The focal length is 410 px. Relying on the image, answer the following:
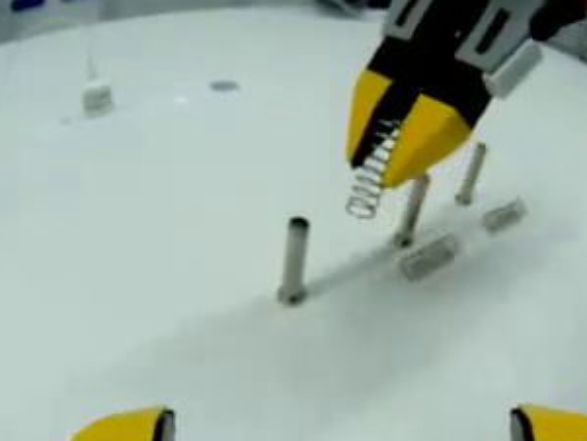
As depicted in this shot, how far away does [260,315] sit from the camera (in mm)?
239

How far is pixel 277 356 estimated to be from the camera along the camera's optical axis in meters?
0.22

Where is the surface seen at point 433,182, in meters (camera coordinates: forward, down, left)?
(0.378, -0.037, -0.133)

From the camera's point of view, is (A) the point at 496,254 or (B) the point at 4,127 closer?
(A) the point at 496,254

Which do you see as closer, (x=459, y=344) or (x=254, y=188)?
(x=459, y=344)

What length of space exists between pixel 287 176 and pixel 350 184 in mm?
55

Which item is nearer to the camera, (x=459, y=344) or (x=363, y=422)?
(x=363, y=422)

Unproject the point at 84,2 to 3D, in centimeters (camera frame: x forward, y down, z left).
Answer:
(165.1, -105.5, 105.5)

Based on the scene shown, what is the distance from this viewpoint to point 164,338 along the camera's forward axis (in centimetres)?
21.9

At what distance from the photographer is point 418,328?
0.783 feet

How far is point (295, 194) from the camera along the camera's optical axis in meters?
0.34

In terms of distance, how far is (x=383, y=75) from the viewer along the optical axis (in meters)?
0.19

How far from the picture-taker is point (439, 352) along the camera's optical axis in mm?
224

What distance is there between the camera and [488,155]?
17.41 inches

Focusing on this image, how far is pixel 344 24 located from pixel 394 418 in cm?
97.9

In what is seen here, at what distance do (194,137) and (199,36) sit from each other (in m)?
0.45

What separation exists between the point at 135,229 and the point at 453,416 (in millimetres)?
242

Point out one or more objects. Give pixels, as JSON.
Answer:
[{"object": "held spring", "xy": [373, 178]}]
